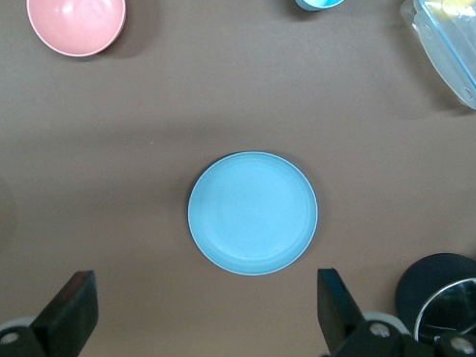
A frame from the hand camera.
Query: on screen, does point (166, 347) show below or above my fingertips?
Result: Below
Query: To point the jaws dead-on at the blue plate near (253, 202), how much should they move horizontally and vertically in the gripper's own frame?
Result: Right by 0.047 meters / down by 0.090 meters
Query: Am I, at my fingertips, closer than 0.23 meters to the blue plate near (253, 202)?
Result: No
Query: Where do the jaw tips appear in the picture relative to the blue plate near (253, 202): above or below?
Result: Below
